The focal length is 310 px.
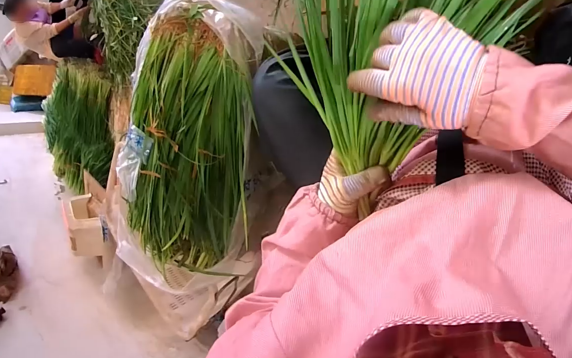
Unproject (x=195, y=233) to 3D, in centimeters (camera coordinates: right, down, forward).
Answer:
(-20.9, 12.6, 67.7)

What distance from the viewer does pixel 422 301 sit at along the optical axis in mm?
153

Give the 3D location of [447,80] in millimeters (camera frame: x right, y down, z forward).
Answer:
(118, -72, 198)

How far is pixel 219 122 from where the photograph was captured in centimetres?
58.0

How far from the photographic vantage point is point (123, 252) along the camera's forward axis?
697 millimetres

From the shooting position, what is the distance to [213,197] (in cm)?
64.7

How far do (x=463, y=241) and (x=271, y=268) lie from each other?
0.263 m

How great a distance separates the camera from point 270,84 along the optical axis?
470 millimetres

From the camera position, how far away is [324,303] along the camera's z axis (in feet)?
0.717

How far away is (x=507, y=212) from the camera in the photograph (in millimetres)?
186

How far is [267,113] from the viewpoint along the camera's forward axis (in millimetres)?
491

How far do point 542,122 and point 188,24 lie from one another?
2.005 ft

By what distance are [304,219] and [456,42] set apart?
0.261 metres

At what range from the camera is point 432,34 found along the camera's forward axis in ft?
0.664

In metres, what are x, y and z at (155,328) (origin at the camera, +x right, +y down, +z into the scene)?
(-0.660, 0.725, 1.280)
